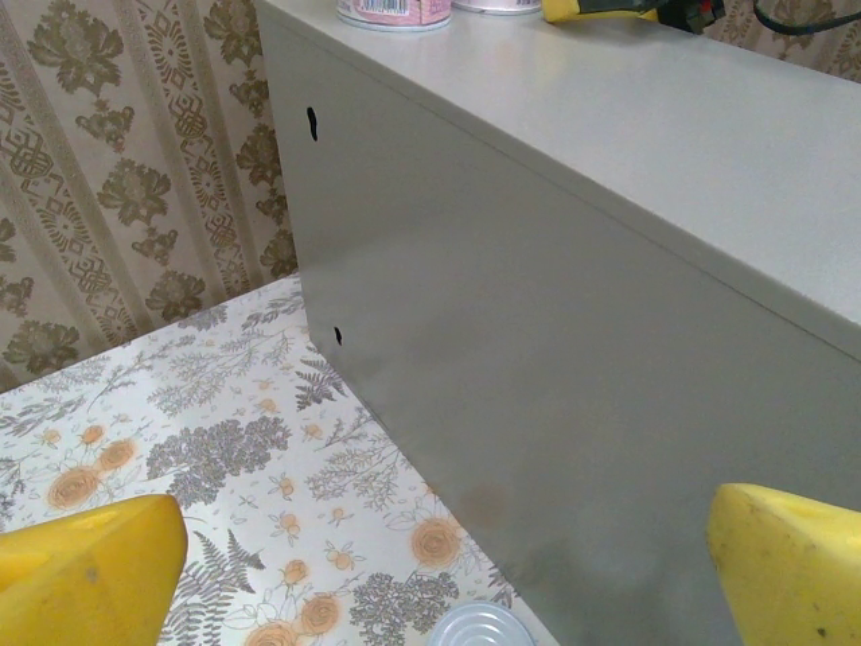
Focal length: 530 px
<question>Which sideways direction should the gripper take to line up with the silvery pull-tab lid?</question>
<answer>right</answer>
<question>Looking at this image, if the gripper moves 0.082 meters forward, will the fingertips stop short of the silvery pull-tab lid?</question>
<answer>Yes</answer>
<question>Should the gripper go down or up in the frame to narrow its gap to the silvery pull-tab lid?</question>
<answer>down</answer>
